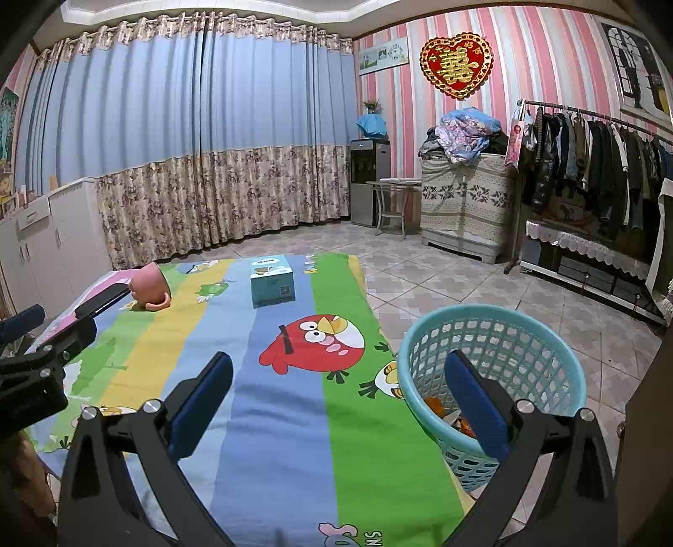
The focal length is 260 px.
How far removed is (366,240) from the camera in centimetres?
241.6

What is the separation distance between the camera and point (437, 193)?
1.98 metres

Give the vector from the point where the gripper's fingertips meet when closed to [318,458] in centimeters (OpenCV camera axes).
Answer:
(-1.6, 10.8, 3.9)

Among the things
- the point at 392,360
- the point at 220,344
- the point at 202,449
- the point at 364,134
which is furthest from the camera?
the point at 364,134

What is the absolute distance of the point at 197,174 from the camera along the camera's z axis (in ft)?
6.60

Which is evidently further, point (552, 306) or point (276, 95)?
point (276, 95)

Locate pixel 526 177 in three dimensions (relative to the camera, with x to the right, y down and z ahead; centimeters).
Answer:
(149.2, -78.1, 153.7)

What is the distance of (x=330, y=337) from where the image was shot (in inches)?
12.98

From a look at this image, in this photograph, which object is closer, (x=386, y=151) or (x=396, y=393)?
(x=396, y=393)

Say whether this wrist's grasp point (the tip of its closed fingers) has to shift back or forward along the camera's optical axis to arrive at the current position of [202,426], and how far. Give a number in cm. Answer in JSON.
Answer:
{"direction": "back", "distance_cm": 5.7}

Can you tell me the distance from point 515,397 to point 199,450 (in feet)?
1.42

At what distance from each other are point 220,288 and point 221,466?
0.37m

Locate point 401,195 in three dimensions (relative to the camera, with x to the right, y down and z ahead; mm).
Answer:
(667, -833, 2548)

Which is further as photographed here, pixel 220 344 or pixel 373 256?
pixel 373 256

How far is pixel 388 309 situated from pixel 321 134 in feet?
7.55

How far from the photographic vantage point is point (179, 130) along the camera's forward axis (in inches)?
68.66

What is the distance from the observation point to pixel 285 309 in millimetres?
394

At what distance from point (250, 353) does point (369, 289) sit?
1.25 meters

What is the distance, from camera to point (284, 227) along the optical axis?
2952 millimetres

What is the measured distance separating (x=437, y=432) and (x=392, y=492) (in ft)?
0.21

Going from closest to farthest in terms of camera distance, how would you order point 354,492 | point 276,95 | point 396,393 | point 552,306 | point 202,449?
point 354,492 → point 202,449 → point 396,393 → point 552,306 → point 276,95

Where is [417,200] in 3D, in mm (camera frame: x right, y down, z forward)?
(806, -764, 2457)

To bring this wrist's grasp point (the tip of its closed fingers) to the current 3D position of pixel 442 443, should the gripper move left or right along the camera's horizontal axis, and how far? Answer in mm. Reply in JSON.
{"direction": "right", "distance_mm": 89}

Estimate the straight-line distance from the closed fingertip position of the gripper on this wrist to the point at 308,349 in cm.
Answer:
19.0

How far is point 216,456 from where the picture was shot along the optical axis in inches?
6.28

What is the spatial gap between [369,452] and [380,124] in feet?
10.07

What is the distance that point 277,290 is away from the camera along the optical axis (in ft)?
1.37
